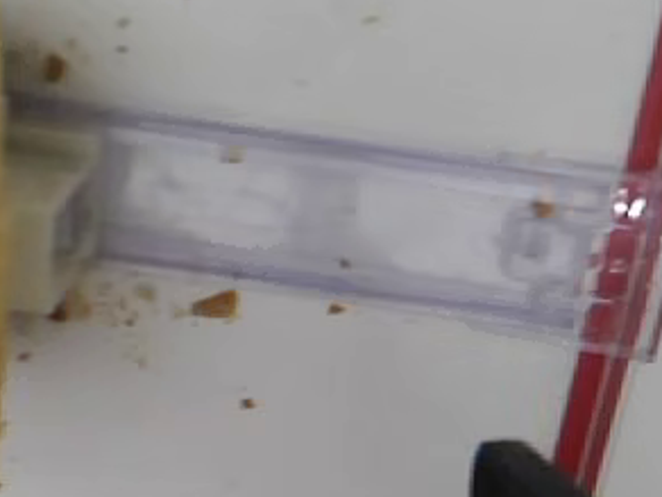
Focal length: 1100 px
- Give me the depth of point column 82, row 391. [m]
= 0.244
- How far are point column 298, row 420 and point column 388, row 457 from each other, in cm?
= 2.2
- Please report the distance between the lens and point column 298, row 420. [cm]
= 24.7
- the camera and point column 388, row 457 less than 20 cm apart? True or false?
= false
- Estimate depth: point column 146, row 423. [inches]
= 9.7
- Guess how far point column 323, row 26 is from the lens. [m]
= 0.214
